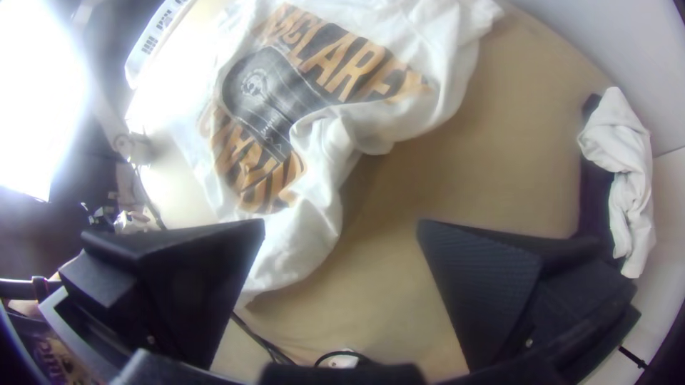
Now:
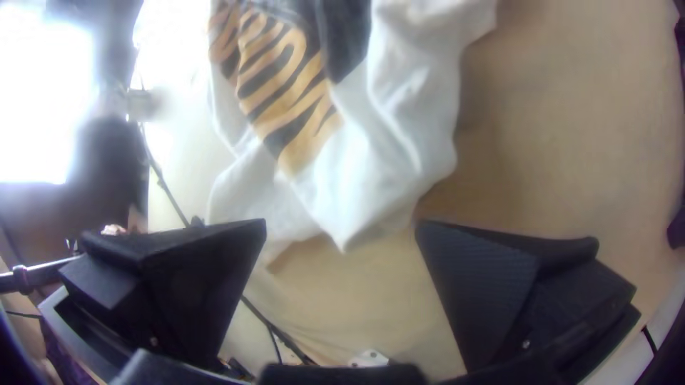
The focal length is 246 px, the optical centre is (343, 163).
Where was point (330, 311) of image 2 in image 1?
[313, 321]
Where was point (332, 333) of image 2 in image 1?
[314, 338]
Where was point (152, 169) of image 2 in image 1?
[147, 209]
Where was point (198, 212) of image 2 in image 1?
hidden
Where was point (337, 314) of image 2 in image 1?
[319, 322]
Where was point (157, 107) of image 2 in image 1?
[158, 155]
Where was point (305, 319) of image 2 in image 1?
[292, 330]
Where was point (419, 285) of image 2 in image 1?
[374, 294]
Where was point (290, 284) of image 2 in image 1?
[282, 303]
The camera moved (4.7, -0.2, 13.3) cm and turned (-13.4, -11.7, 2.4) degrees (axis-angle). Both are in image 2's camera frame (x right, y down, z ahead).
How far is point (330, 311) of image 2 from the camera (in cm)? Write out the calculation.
In image 1: (313, 321)
Lens distortion: too large to triangulate
Depth ~ 23.4 cm
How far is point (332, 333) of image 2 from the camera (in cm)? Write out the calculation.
In image 1: (314, 338)
Lens distortion: too large to triangulate
Depth ~ 23.6 cm
